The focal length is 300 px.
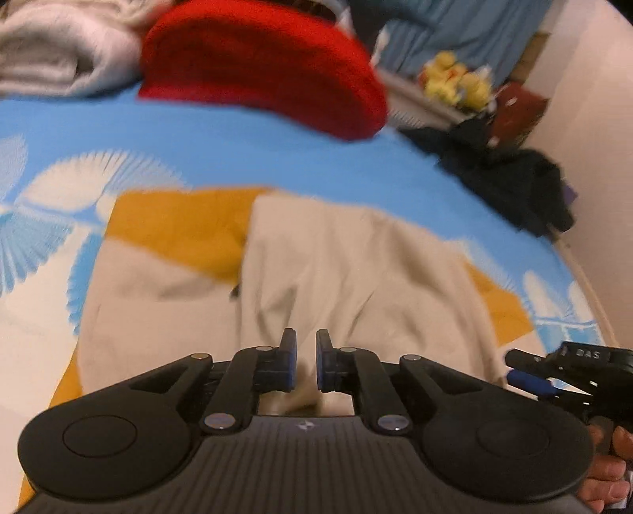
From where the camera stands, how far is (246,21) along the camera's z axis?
1.275 ft

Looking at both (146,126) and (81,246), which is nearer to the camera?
(81,246)

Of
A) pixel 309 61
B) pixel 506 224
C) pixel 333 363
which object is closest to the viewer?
pixel 333 363

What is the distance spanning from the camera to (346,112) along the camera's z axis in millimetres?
574

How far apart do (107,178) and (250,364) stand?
358mm

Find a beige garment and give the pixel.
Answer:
(356, 269)

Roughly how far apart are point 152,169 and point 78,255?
6.81 inches

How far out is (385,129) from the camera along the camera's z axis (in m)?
0.844

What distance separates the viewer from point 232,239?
283 millimetres

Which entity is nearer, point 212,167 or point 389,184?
point 212,167

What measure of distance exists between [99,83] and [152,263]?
516mm

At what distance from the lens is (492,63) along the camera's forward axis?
4.500ft

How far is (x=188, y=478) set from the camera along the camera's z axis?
40 millimetres

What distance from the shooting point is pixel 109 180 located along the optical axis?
0.304 metres

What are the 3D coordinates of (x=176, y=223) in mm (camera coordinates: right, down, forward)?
(-132, -39, 265)

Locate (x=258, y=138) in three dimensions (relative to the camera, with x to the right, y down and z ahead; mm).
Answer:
(-97, -229, 501)

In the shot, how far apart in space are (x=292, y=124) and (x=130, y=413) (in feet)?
2.098

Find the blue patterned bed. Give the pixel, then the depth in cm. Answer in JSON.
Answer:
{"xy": [245, 157], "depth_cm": 44.3}

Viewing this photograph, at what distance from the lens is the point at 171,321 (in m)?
0.192
